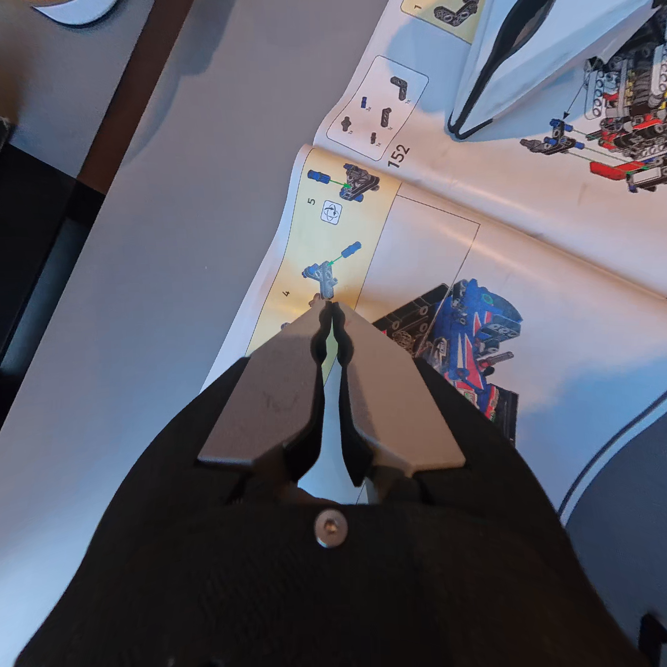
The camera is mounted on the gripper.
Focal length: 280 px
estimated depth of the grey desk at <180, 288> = 6.3 in
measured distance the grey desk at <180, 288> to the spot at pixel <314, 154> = 4.0 in
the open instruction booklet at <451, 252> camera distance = 5.2 in
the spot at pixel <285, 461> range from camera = 2.7 in
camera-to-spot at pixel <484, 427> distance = 2.9 in
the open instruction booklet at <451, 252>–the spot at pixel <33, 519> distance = 11.4 in
